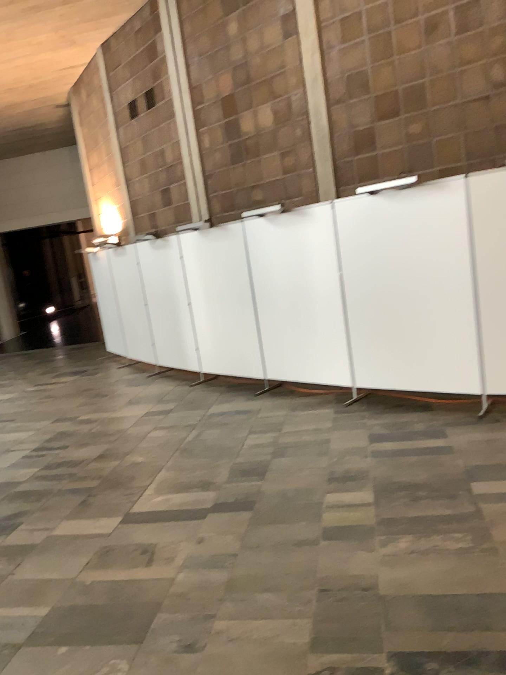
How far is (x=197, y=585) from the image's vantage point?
2.88 metres

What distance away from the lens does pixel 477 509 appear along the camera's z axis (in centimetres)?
321

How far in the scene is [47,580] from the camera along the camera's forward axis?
124 inches

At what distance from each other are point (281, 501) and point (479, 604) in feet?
4.85

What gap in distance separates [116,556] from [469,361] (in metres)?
3.21

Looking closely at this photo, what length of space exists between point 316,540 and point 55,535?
174 centimetres

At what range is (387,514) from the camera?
3287 millimetres

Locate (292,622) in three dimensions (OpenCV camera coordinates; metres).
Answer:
(0.18, 1.31, 2.50)

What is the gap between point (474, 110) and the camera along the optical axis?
464 cm

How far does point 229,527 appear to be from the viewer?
3428 millimetres

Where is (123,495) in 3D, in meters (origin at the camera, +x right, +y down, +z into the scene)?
(-0.94, 1.22, 4.13)

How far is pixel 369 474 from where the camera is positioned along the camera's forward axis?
3855 mm

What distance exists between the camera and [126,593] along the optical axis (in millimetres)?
2896

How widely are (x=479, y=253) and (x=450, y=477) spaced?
73.7 inches

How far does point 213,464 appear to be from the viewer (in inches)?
177

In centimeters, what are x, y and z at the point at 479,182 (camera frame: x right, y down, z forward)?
(180, -117, 442)
